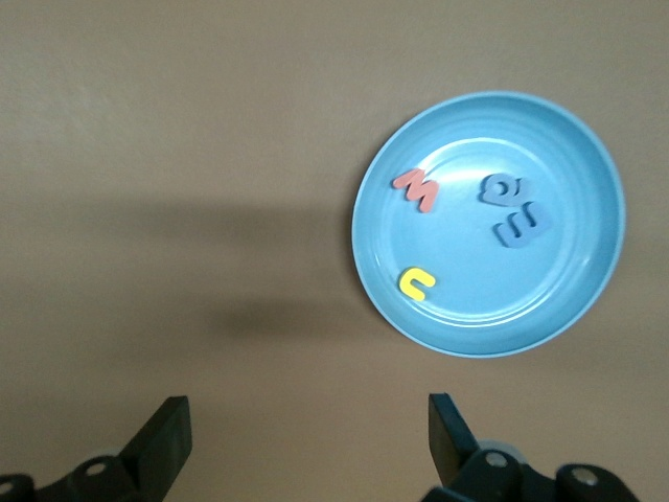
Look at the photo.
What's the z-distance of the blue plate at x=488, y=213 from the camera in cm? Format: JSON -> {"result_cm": 31.1}
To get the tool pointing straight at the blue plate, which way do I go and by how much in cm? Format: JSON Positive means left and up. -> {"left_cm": -12.9, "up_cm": 7.2}
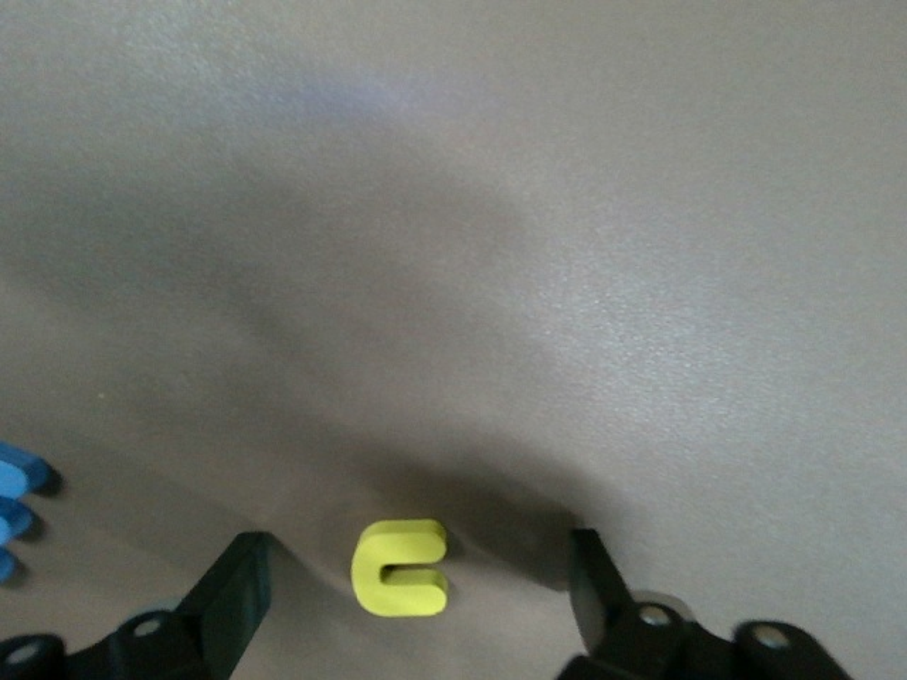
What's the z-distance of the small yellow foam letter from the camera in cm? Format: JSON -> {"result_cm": 14.0}
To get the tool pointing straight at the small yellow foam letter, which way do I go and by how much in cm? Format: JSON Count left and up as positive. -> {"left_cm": 0.6, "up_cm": -0.1}
